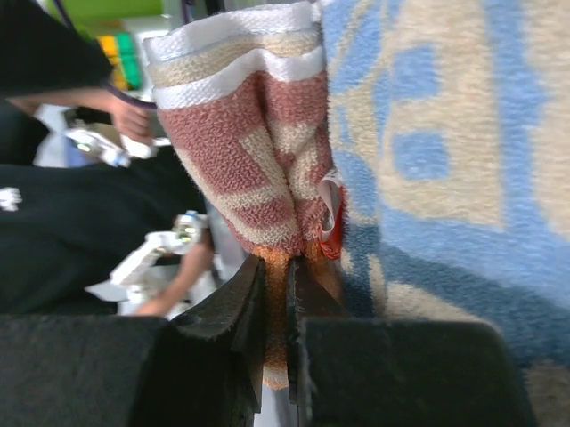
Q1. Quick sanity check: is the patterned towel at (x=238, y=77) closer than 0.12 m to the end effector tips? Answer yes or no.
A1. yes

